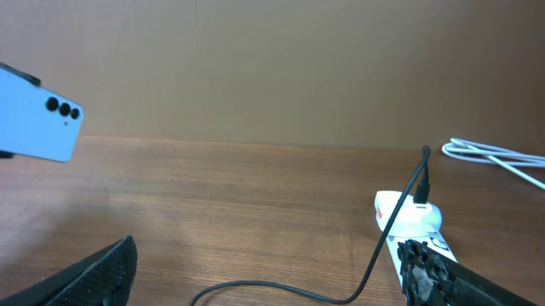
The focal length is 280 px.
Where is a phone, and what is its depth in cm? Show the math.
Position in the image: (40, 116)
Endpoints: (30, 155), (42, 87)
Size in the image = √((42 - 30)² + (155 - 87)²) = 69 px
True size ≈ 6.9 cm
Distance from the camera = focal length × true size / size in the image = 280 × 6.9 / 69 = 28.0 cm
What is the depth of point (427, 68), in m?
0.55
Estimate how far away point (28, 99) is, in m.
0.26
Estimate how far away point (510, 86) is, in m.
0.55
